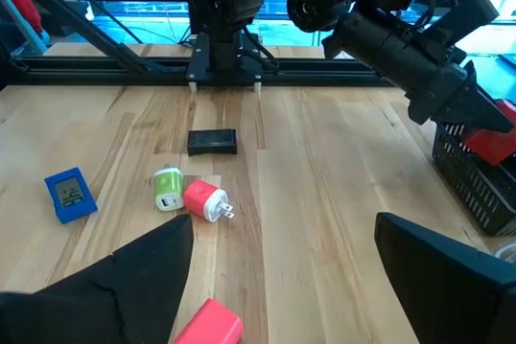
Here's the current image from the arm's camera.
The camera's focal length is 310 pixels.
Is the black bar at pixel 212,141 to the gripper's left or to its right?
left
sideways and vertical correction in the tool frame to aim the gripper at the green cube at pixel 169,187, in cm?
left 10.2 cm, down 6.8 cm
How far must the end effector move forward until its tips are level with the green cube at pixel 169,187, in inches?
7.4 in
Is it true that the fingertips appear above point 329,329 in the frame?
yes
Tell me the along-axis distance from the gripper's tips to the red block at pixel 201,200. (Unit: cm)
17.5 cm
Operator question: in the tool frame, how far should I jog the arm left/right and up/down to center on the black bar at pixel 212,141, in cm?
left 7.2 cm, down 4.6 cm
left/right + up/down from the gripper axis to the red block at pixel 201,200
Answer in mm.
left 68 mm, down 76 mm
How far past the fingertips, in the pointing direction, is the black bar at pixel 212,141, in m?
0.282 m
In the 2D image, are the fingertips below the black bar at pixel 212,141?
yes
